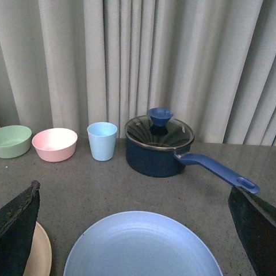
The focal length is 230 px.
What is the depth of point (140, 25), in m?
0.532
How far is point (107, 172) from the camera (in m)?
0.559
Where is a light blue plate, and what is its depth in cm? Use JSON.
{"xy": [142, 247], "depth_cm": 37.7}
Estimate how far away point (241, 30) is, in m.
0.516
